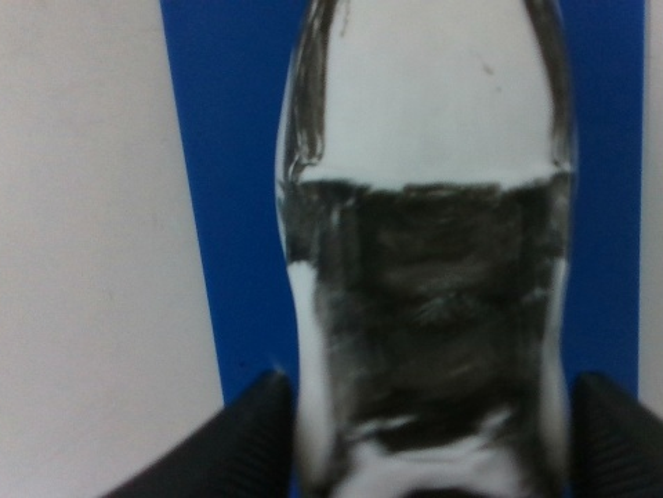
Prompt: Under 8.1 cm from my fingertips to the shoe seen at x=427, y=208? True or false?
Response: true

